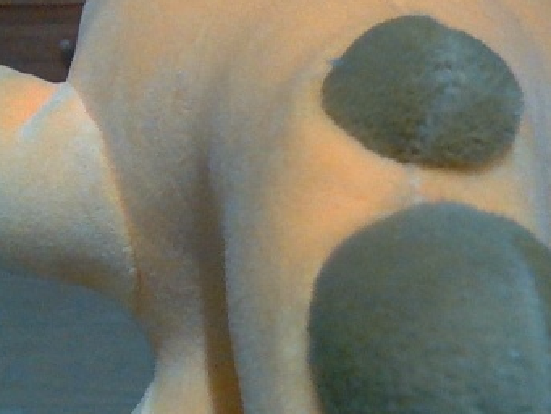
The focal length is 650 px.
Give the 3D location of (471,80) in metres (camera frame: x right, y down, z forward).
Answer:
(0.019, -0.012, 0.060)

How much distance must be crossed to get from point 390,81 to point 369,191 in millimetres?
11

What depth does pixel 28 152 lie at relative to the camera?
11.7cm

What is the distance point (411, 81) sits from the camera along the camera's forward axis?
0.199 ft

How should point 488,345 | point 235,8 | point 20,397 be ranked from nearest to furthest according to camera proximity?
1. point 488,345
2. point 235,8
3. point 20,397

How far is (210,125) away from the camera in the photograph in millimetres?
92

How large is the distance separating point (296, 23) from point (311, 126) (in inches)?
0.92

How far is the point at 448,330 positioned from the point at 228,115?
0.045 meters

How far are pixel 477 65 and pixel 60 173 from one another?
3.16 inches

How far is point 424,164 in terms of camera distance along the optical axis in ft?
0.202

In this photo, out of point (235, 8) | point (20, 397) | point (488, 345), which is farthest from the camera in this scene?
point (20, 397)

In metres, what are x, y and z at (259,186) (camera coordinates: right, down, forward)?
(-0.002, -0.002, 0.069)

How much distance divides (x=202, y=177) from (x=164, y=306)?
0.034 m

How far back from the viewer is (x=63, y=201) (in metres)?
0.116

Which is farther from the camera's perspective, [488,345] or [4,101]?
[4,101]

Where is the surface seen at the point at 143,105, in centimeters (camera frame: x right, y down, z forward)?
(-2.2, -1.7, 10.8)

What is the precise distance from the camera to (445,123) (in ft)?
0.196

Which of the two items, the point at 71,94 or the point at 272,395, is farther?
the point at 71,94

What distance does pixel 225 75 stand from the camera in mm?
90

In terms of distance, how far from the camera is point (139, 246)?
118mm

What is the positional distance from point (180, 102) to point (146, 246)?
0.030 m

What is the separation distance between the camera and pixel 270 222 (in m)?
0.066

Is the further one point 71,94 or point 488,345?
point 71,94
